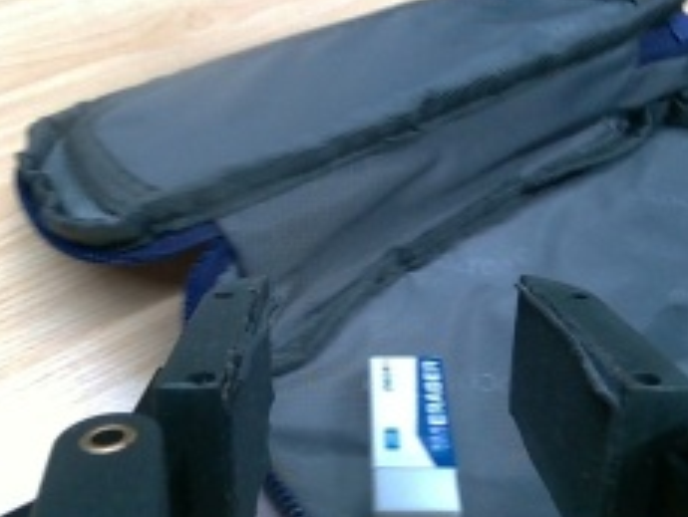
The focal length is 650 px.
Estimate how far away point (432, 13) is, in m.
0.23
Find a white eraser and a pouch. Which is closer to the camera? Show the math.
White eraser: at (414, 452), depth ≈ 14.6 cm
Pouch: at (480, 135), depth ≈ 18.7 cm
Compare the depths: 14.6 < 18.7
Closer: white eraser
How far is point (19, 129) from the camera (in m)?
0.23
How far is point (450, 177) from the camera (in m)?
0.19
